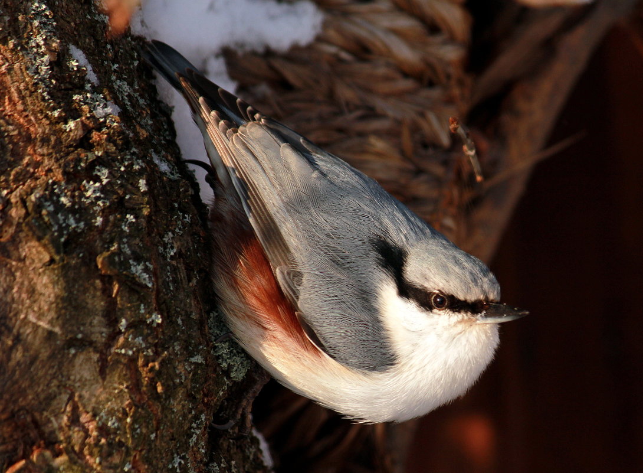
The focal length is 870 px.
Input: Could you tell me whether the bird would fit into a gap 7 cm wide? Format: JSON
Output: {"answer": true}
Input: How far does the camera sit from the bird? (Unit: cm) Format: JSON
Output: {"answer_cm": 23.3}
